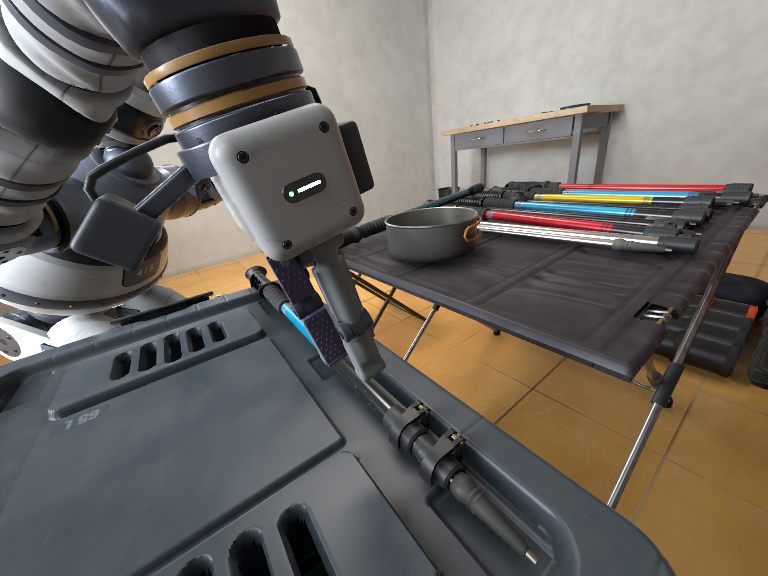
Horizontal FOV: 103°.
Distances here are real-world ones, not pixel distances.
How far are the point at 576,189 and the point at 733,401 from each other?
0.678 metres

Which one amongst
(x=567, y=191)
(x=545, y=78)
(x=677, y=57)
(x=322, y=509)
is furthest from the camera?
(x=545, y=78)

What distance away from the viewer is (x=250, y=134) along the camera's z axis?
0.110 m

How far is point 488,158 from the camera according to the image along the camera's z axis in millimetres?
3134

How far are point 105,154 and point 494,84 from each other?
10.637ft

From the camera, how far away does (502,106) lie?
2.851 m

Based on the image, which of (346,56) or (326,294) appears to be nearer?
(326,294)

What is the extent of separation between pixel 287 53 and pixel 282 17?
3.148 m

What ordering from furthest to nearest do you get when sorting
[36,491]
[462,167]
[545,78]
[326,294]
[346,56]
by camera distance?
[462,167], [346,56], [545,78], [36,491], [326,294]

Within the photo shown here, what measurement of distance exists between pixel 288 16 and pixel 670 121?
114.13 inches

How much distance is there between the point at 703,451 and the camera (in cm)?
67.4

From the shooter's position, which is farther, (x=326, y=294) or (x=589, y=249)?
(x=589, y=249)

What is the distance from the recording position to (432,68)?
3.310 m

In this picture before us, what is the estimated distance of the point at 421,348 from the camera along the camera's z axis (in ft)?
3.757

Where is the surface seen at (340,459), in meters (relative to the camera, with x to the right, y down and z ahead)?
(-0.036, 0.143, 0.252)

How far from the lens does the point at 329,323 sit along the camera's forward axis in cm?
22.0

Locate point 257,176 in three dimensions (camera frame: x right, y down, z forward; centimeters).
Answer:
(-4.8, -4.2, 11.4)

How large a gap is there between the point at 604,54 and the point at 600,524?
3.054m

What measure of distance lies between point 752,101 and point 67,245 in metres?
3.065

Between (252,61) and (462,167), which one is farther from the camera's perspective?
(462,167)

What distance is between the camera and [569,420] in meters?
0.786

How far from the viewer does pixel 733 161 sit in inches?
73.29

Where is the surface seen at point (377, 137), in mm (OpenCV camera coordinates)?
(-68, -1574, 3165)
